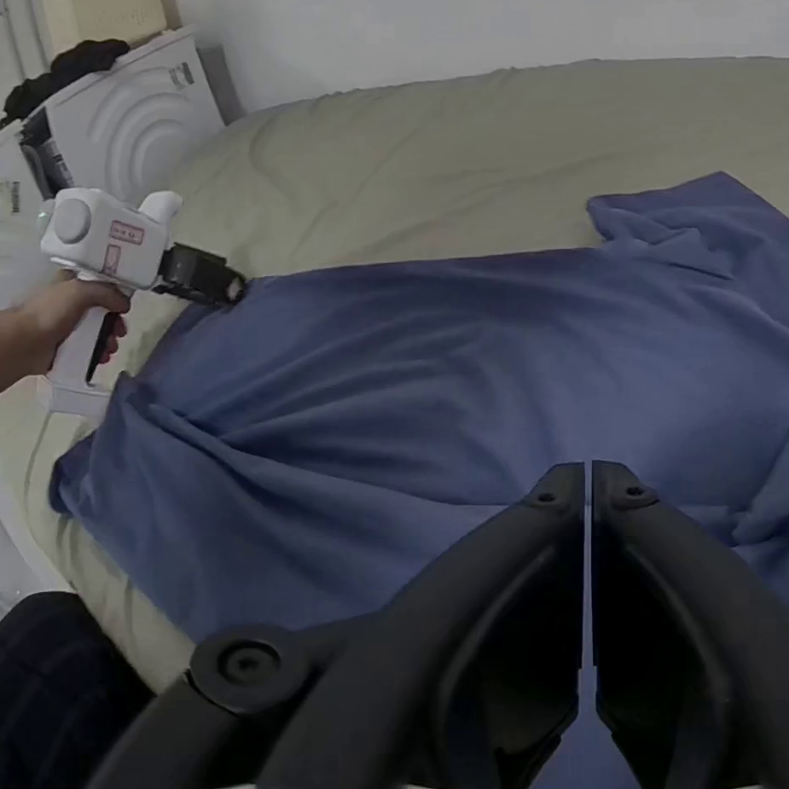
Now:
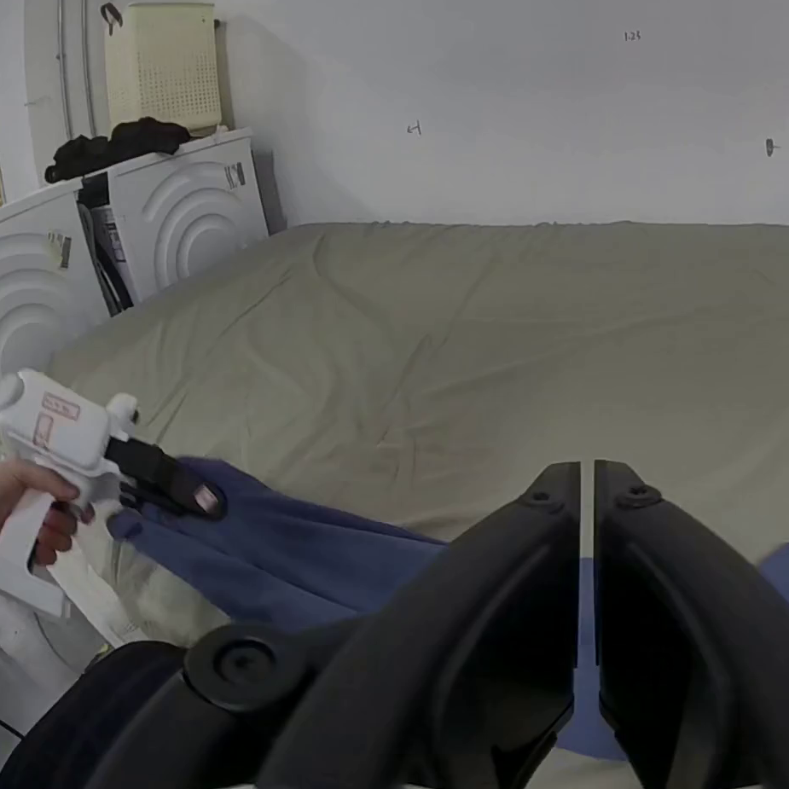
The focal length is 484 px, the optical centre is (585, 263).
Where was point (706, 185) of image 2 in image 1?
[685, 16]
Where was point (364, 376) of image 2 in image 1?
[259, 259]
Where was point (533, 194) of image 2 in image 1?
[490, 42]
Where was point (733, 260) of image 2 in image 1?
[711, 92]
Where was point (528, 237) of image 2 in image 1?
[478, 86]
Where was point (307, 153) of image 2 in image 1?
[255, 38]
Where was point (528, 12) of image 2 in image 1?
out of view
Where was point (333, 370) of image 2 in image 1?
[232, 257]
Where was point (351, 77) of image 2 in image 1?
out of view
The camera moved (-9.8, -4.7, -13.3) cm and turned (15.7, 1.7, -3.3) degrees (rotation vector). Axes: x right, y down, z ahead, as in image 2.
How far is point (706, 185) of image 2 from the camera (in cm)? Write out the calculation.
Same point in image 1: (685, 16)
Lens distortion: too large to triangulate
Depth ~ 120.8 cm
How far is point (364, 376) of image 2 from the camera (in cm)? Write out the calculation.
Same point in image 1: (259, 259)
Lens distortion: too large to triangulate
Depth ~ 57.8 cm
